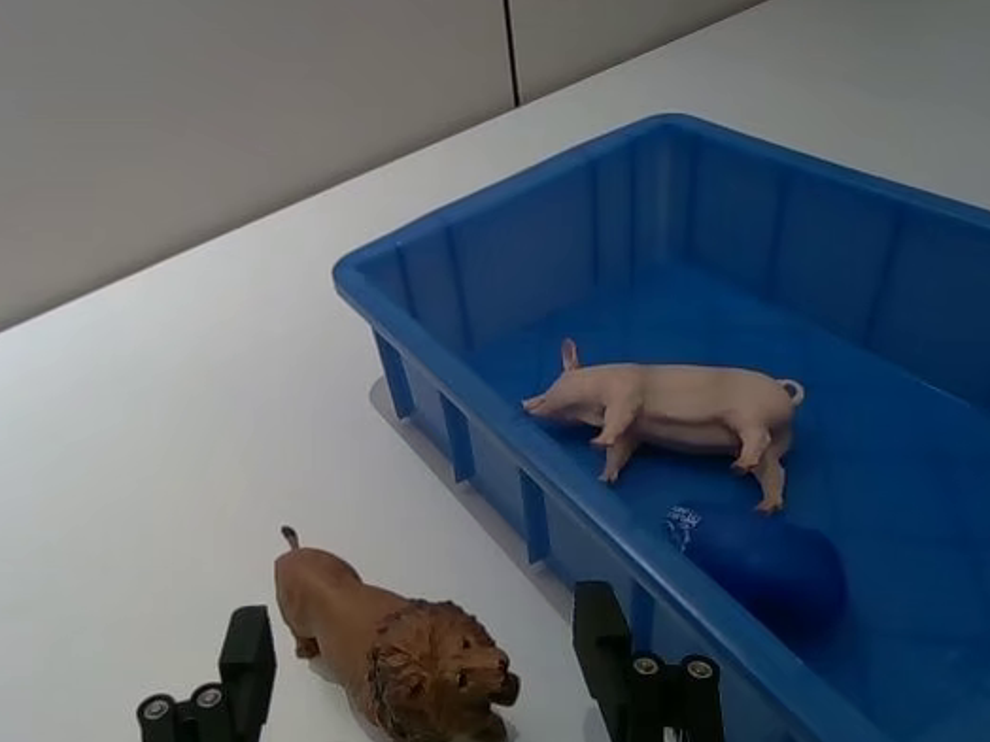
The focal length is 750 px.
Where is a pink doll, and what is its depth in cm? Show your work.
Position in the image: (667, 406)
Endpoints: (531, 397), (789, 447)
Size in the image = √((789 - 531)² + (447 - 397)²) = 263 px
Actual size ≈ 8.9 cm
Depth = focal length · actual size / size in the image = 750 · 8.9 / 263 = 25.4 cm
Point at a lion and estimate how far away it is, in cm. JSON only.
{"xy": [393, 654], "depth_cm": 16.4}
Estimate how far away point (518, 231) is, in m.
0.315
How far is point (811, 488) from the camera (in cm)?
24.9
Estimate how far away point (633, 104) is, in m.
0.517
